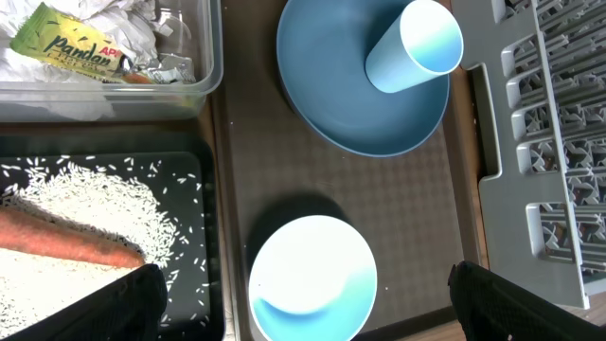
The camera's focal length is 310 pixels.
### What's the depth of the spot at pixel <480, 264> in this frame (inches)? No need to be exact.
Maybe 15 in.

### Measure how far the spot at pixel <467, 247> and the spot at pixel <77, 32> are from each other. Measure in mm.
Close to 460 mm.

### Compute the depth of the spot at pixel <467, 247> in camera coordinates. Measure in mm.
Roughly 384 mm.

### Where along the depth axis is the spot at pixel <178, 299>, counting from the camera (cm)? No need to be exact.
27 cm or so.

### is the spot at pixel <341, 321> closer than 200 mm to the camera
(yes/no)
No.

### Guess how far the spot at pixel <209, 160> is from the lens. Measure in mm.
285 mm from the camera.

